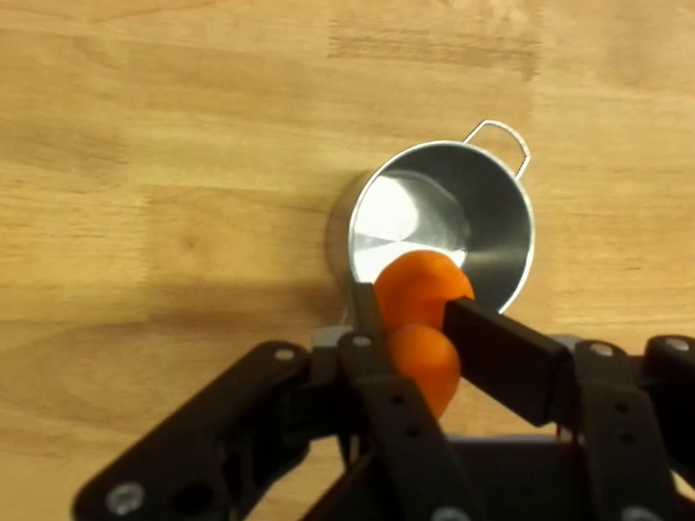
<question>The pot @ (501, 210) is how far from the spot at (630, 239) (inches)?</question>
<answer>4.9 in</answer>
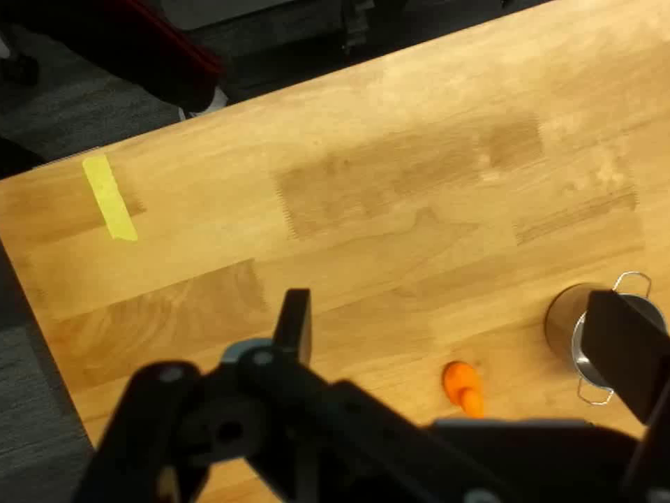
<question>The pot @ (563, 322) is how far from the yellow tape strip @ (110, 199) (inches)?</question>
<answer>18.4 in</answer>
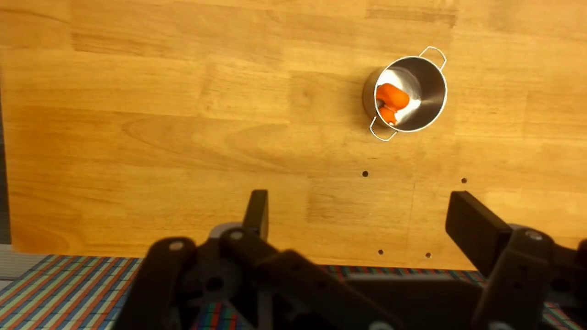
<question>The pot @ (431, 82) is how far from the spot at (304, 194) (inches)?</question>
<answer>9.4 in</answer>
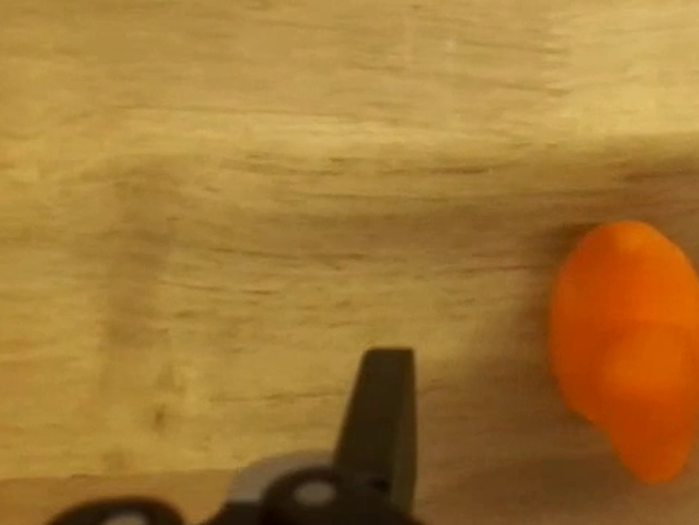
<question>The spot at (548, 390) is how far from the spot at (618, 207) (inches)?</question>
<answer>1.9 in</answer>
